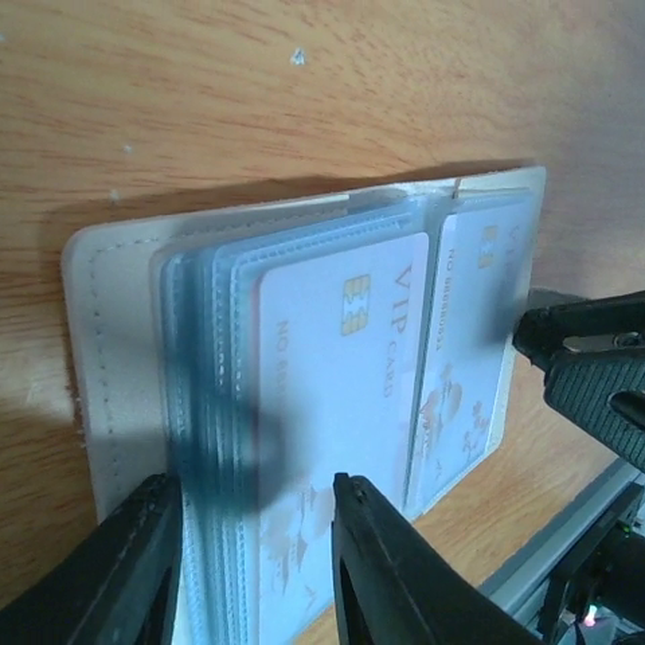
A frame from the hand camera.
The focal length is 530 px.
### Operator question: is the card @ column 340, row 315 to the gripper's left in this view? Yes or no?
no

### Determine if the end effector, advanced 3.7 centimeters along its pointing direction, would still be short of the card @ column 340, row 315. Yes or no?
no

### How should the TCP move vertically in its camera image, up or down, to point straight at the card @ column 340, row 315?
up

